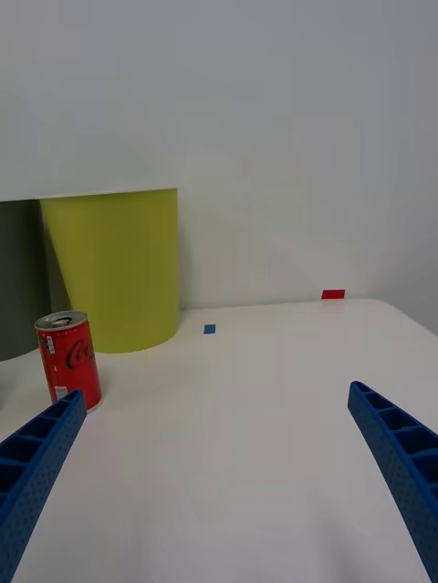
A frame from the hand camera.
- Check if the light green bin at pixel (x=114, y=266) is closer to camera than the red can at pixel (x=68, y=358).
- No
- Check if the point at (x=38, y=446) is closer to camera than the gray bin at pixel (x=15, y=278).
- Yes
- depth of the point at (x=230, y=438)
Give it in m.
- 0.342 meters
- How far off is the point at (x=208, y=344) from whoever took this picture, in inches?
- 21.3 inches
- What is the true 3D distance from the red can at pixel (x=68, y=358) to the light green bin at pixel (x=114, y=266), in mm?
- 158 millimeters
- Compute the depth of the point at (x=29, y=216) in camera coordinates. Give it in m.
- 0.511 meters
